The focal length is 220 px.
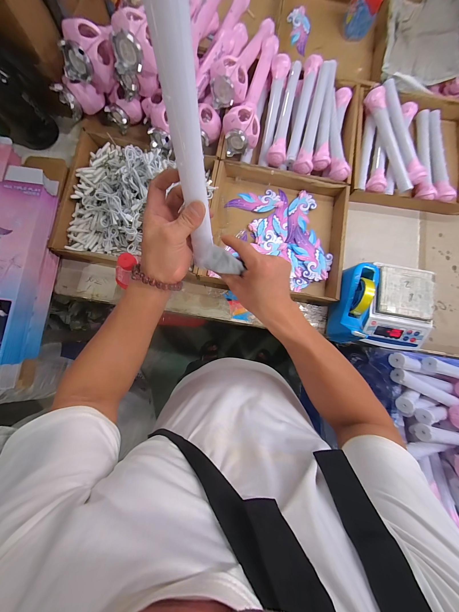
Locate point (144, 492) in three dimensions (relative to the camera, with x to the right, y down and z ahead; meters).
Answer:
(-0.071, 0.154, 0.184)

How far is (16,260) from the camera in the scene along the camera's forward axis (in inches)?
19.55

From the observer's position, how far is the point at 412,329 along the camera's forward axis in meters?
0.60

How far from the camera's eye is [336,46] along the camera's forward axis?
2.631ft

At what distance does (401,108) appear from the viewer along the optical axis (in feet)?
2.23

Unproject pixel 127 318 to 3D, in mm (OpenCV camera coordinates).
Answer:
(-133, 17, 289)

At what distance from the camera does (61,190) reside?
23.26 inches

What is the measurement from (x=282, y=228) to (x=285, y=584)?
67.2cm

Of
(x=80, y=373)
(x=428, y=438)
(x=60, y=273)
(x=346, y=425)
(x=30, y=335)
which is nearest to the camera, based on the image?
(x=80, y=373)

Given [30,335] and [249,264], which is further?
[30,335]

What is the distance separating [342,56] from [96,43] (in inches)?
32.44

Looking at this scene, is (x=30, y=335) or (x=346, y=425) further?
(x=30, y=335)

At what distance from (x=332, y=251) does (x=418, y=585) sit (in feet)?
2.06

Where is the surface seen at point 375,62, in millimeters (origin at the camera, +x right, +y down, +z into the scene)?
(507, -845, 769)

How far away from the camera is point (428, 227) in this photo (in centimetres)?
70.6

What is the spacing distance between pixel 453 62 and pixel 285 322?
3.588 feet

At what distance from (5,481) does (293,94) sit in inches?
39.33

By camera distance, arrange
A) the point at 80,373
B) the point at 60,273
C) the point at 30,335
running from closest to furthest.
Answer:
the point at 80,373, the point at 30,335, the point at 60,273

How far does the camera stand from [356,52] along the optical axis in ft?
2.57

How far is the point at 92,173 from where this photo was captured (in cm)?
59.3

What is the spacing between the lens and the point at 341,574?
0.468 ft

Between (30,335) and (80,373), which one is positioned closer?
(80,373)

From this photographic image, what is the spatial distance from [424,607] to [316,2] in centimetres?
141.5
